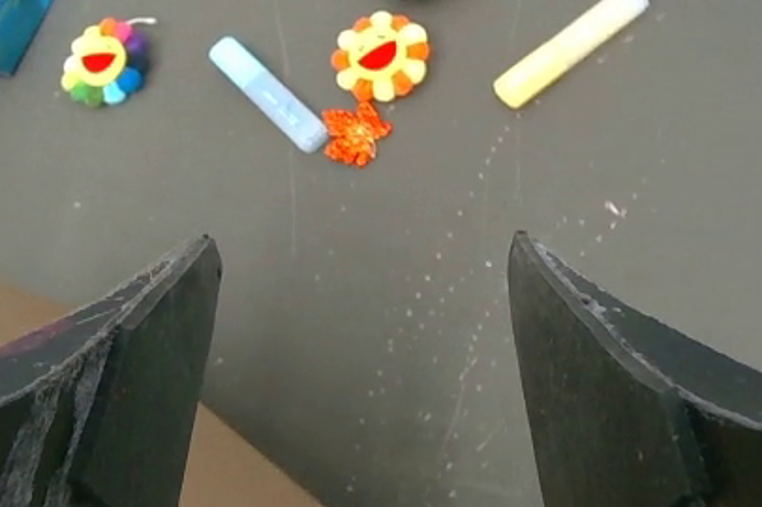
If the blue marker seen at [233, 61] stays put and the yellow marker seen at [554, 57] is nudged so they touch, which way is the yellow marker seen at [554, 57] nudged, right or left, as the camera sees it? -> left
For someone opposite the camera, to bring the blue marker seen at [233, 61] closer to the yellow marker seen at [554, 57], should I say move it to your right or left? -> left
